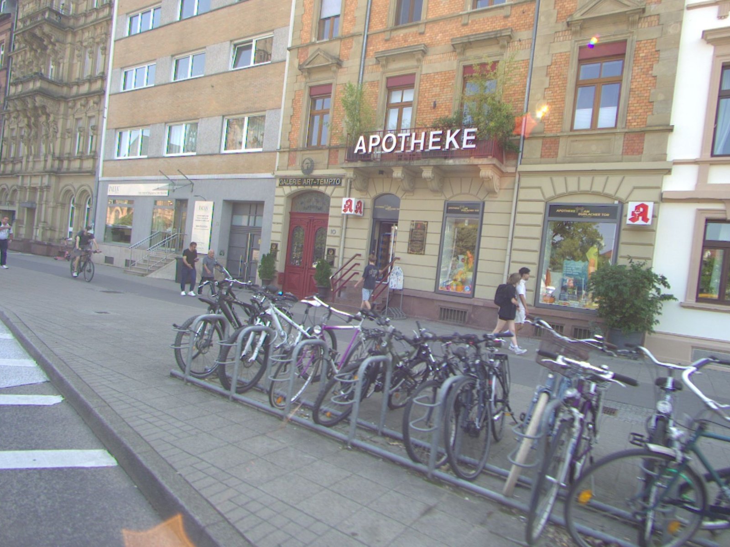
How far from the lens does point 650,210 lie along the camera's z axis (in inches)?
392

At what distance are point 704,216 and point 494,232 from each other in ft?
16.3

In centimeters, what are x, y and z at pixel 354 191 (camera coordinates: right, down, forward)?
(-35, -271, 1558)

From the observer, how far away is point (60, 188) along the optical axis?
2784 cm

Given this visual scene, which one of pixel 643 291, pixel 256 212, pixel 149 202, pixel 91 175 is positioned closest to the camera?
pixel 643 291

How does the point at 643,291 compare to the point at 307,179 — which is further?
the point at 307,179

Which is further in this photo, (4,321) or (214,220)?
(214,220)

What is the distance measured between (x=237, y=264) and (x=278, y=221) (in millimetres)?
3544

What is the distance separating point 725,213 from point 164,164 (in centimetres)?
2185

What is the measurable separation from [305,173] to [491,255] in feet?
24.7

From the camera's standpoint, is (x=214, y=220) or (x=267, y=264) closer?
(x=267, y=264)

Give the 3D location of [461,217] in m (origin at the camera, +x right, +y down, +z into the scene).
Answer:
(2.90, -1.62, 13.36)

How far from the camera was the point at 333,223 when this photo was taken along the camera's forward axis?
1589cm

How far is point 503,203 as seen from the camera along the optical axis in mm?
12653

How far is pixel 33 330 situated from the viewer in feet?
20.5

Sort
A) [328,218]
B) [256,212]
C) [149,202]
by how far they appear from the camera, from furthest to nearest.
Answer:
[149,202] > [256,212] > [328,218]

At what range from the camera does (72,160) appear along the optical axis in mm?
27417

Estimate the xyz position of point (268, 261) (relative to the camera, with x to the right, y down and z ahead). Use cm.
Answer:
(-359, -43, 1707)

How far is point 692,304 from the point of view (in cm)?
992

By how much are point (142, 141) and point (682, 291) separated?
24.3 metres

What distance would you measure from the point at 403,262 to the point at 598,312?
6.04 meters

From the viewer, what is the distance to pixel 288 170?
17349 millimetres

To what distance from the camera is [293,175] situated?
1692 cm
